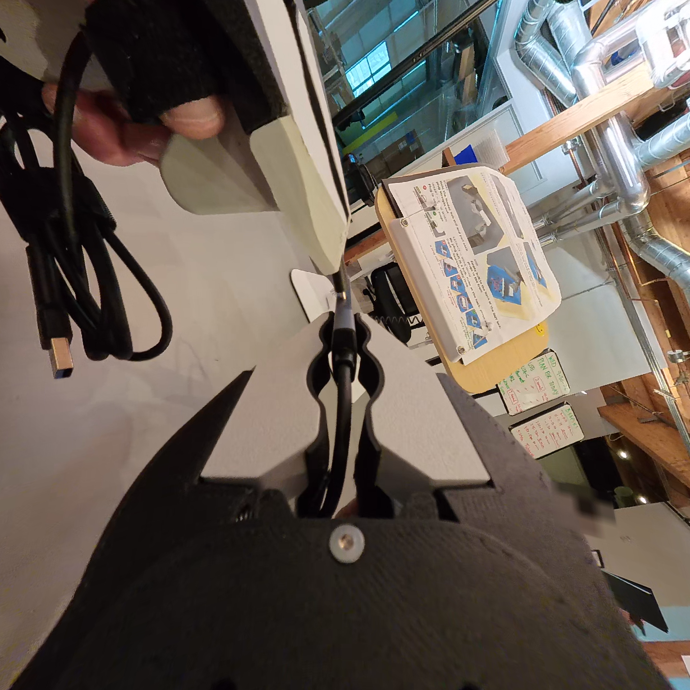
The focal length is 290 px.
Q: From where this photo was taken, how far away is the spot at pixel 620,613? Measure in centimeters. Roughly is fine.
A: 5 cm
Q: is the spot at pixel 13,623 further away than 5 cm from cam
Answer yes or no.
A: yes
Q: Distance of the spot at pixel 598,64 from the lens? Measure in centimeters. Roughly is fine.
A: 225 cm
Q: What's the depth to the spot at pixel 224,253? Measure in centimeters. Roughly is fine.
A: 32 cm
Q: What is the depth value of the spot at pixel 376,38? Measure in centimeters. Roughly is fine.
A: 443 cm
Q: Guess how far the spot at pixel 305,468 is from the lens. Measure in centimeters. Roughly is fine.
A: 7 cm
Q: distance from camera to the spot at pixel 360,31? Measure in centimeters. Roughly is fine.
A: 447 cm
